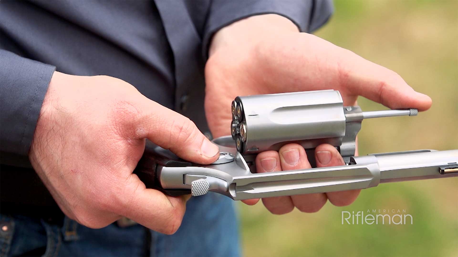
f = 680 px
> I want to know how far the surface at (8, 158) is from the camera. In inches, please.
It's about 17.2in away.
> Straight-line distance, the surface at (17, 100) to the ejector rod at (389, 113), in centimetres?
Close to 23.4cm.
